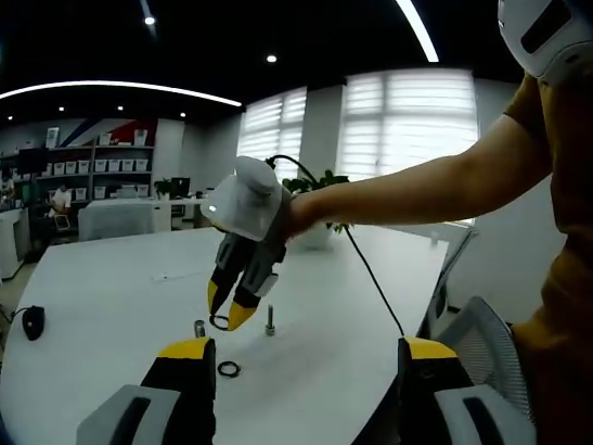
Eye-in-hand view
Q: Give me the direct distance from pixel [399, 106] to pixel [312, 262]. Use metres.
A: About 2.279 metres.
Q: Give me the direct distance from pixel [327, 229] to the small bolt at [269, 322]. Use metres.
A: About 0.751 metres.
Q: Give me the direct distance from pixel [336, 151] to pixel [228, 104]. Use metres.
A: About 2.852 metres.
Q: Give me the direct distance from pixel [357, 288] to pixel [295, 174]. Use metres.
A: About 2.843 metres.
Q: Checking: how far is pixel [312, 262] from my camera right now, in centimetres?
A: About 88.1 centimetres.
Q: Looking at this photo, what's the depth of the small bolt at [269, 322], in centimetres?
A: About 38.9 centimetres.
